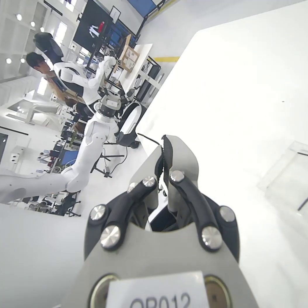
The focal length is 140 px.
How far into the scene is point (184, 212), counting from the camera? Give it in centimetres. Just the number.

8.0

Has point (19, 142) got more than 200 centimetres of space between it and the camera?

Yes.

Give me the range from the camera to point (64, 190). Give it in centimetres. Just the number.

68.8

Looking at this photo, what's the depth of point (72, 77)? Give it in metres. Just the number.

1.424

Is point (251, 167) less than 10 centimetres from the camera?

No.

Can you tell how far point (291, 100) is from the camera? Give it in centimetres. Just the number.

22.3

